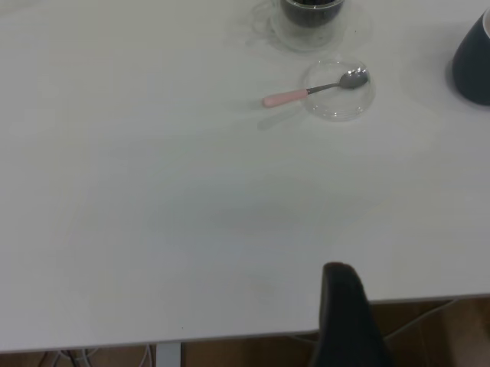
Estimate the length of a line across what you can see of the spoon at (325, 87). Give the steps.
Actual size ≈ 13.1 cm
Edge pixels: (265, 106), (367, 74)
Apparent size = sqrt((367 - 265)^2 + (106 - 74)^2) = 107 px
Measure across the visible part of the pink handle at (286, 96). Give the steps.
Actual size ≈ 5.4 cm
Edge pixels: (262, 103), (307, 92)
Apparent size = sqrt((307 - 262)^2 + (103 - 92)^2) = 46 px
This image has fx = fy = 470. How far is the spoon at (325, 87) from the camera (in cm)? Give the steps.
Distance from the camera = focal length * actual size / apparent size = 470 * 13.1 / 107 = 57.5 cm
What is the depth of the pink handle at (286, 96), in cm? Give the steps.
Distance from the camera = focal length * actual size / apparent size = 470 * 5.4 / 46 = 55.2 cm
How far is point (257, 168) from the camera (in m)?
0.525
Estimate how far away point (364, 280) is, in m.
0.469
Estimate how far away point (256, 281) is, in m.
0.471
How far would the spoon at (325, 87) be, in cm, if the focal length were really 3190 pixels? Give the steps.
Distance from the camera = focal length * actual size / apparent size = 3190 * 13.1 / 107 = 390.6 cm
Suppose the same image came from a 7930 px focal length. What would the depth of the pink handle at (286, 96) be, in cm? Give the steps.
Distance from the camera = focal length * actual size / apparent size = 7930 * 5.4 / 46 = 930.9 cm
